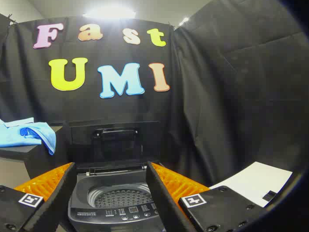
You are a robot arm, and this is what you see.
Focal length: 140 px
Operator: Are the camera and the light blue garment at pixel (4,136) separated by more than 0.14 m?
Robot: yes
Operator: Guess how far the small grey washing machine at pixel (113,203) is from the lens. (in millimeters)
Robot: 415 mm
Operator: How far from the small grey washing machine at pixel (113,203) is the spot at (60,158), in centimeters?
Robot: 27.1 cm
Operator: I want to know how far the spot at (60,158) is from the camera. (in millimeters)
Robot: 396 mm
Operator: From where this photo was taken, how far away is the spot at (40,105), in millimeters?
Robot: 813 mm
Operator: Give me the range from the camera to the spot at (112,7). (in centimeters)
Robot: 208.5 cm
